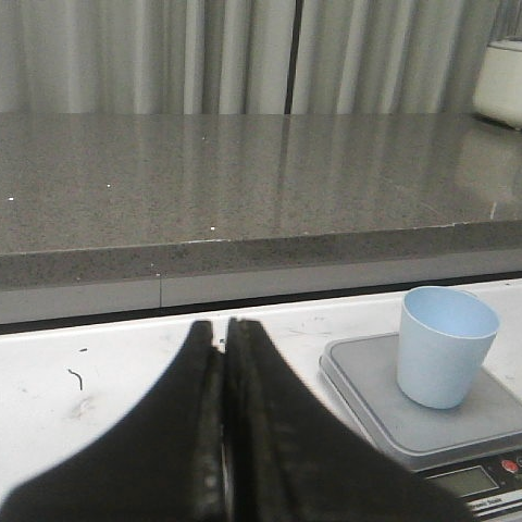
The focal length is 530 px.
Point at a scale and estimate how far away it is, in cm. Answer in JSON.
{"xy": [481, 448], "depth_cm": 43.0}
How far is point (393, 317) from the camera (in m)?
0.65
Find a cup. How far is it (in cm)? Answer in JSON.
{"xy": [454, 343], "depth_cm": 41.2}
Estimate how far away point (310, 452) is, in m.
0.07
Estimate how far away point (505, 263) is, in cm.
74.6
